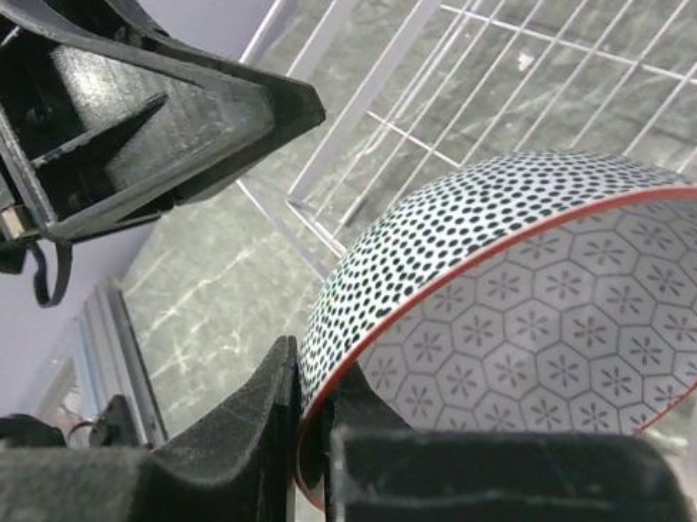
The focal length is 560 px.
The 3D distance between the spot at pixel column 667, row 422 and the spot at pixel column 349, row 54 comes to 39.8 centimeters.
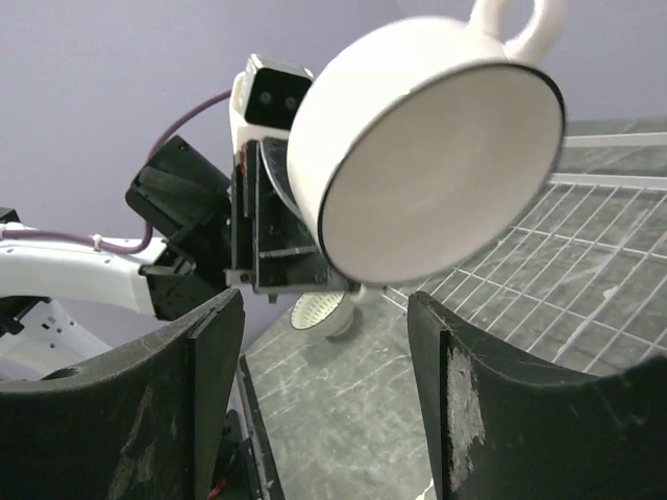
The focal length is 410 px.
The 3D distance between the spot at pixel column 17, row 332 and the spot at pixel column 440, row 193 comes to 46.3 centimeters.
